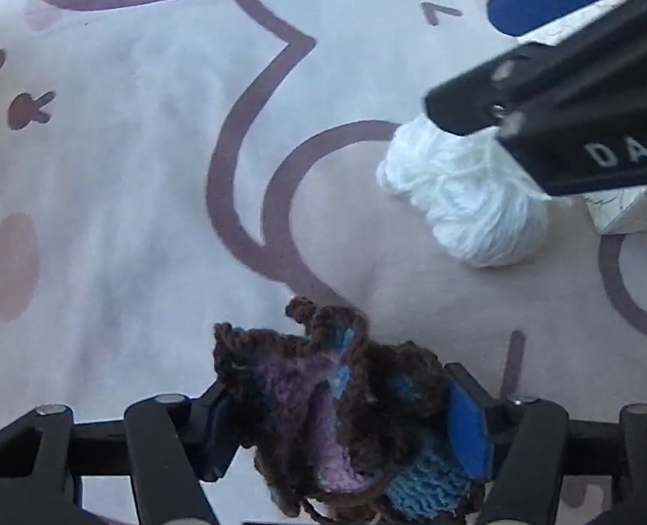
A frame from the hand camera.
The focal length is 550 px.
Q1. How far is the spot at pixel (510, 181) from where the picture was taken? (Unit: m) Answer in JSON.
A1. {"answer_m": 0.175}

Q2. Report the depth value at the spot at pixel (448, 153). (Unit: m) Answer in JSON.
A2. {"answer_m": 0.177}

Q3. How far is the spot at pixel (415, 22) from me, looking through this camera? (Unit: m) Answer in JSON.
A3. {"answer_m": 0.245}

Q4. How do the spot at pixel (282, 300) and the spot at pixel (62, 437) compare, which is closer to the camera? Answer in JSON.
A4. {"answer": "spot at pixel (62, 437)"}

Q5. What's the range from the camera to the spot at pixel (174, 243)? (Unit: m) Answer in JSON.
A5. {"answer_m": 0.196}

Q6. quick q: the spot at pixel (79, 379) under 0.077 m from the cam? Answer in JSON.
A6. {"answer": false}

Q7. Please estimate how far the spot at pixel (174, 243) lies from the spot at pixel (448, 153). (Unit: m) Answer in JSON.
A7. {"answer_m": 0.103}

